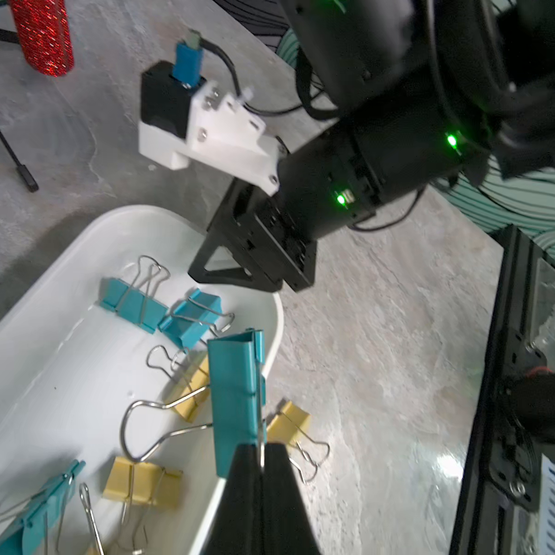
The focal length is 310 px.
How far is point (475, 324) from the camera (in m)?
0.42
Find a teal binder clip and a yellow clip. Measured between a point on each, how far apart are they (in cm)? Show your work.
Teal binder clip: at (125, 299), depth ≈ 26.4 cm
Yellow clip: at (156, 482), depth ≈ 22.9 cm
Gap in the image plane ≈ 13.0 cm
Depth gap = 26.4 - 22.9 = 3.5 cm
Straight-line distance = √(gap in the image plane² + depth gap²) = √(13.0² + 3.5²) = 13.5 cm
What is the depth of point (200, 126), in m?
0.18
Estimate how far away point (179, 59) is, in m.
0.17
